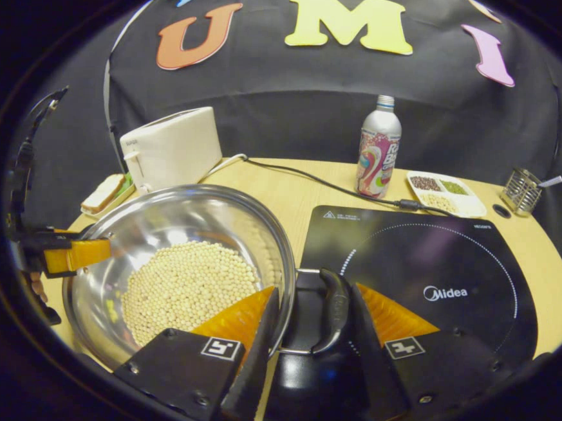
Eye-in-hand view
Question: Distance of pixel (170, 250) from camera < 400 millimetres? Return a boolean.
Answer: true

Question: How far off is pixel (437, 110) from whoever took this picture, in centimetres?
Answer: 39.0

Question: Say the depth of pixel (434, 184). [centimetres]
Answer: 35.0

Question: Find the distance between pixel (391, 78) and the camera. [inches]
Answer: 15.1

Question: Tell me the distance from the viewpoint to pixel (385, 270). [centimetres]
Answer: 16.3

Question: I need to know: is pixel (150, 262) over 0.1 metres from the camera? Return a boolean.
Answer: true

